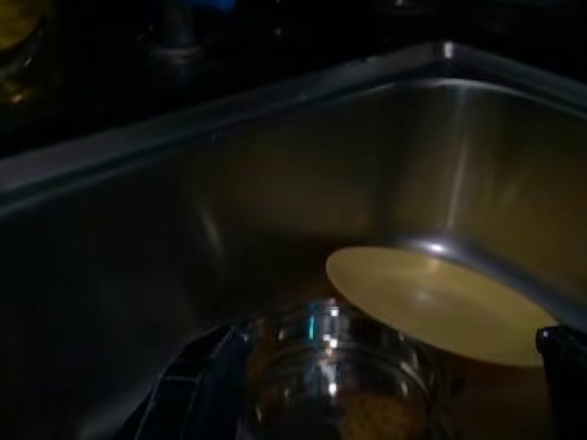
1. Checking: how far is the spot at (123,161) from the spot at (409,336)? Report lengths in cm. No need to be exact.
25
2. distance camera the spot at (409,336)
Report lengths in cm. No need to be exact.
48
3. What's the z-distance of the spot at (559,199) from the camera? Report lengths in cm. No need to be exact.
53
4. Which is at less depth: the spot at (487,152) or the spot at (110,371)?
spot at (110,371)
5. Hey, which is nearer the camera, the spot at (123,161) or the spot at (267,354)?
spot at (123,161)
